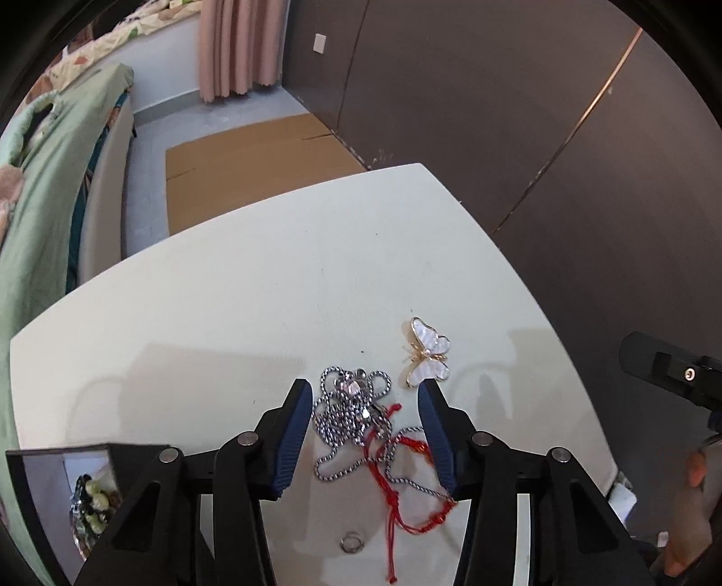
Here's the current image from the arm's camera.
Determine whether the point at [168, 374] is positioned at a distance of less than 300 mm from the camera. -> Yes
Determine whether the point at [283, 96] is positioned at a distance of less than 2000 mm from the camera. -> Yes
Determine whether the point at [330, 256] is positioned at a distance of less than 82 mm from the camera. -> No
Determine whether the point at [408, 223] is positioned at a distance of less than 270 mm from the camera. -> Yes
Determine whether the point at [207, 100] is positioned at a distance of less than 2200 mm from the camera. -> Yes
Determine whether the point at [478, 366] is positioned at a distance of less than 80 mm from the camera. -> No
